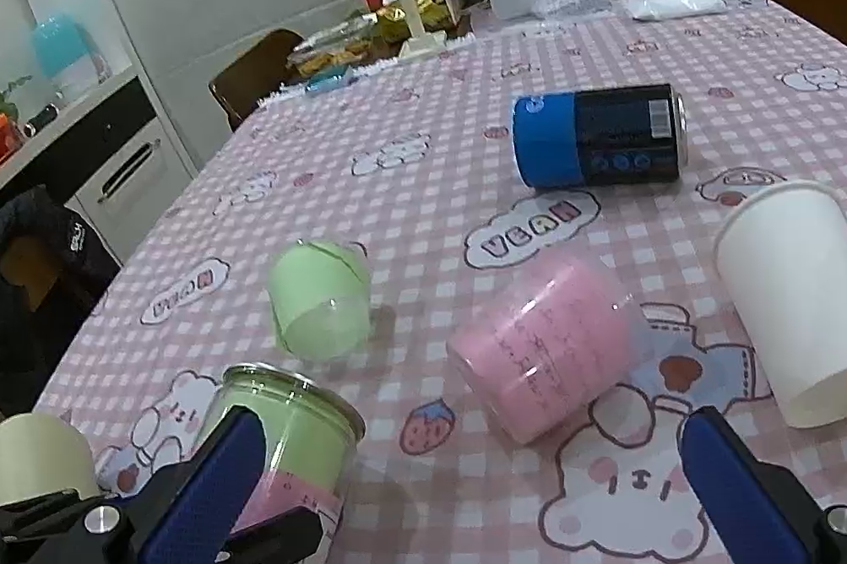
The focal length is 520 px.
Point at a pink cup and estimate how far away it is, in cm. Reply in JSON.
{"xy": [545, 354], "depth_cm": 19.5}
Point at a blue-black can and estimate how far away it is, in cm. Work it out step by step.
Location: (596, 134)
Endpoints: (593, 89), (600, 186)
Size in the image = sqrt((600 - 593)^2 + (186 - 89)^2) = 97 px
True size ≈ 6.4 cm
Distance from the camera = focal length * true size / size in the image = 520 * 6.4 / 97 = 34.3 cm
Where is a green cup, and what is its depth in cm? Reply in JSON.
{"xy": [317, 299], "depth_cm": 26.4}
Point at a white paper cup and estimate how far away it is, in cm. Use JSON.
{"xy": [799, 299], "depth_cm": 17.2}
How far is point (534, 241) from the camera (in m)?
0.33
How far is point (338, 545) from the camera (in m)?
0.20
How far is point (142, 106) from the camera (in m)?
1.29
